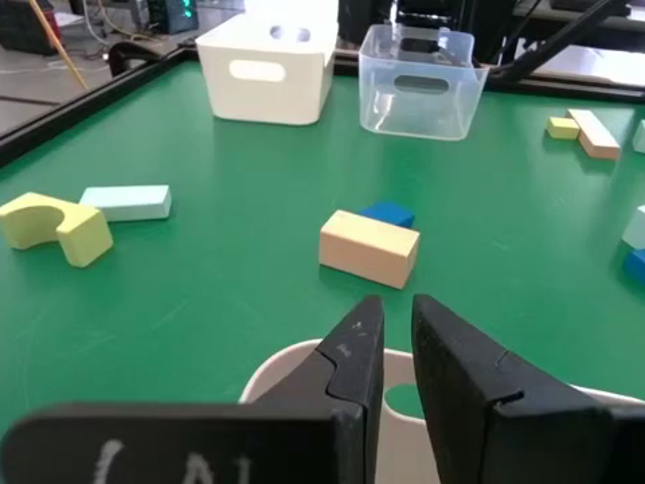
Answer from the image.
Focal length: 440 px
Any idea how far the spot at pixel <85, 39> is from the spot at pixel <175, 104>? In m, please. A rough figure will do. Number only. 4.03
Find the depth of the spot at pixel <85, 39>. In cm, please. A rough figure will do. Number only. 381
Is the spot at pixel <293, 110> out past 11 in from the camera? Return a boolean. True
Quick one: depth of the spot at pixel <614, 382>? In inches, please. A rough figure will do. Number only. 9
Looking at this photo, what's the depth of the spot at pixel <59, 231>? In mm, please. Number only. 281
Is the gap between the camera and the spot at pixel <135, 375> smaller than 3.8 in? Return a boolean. False
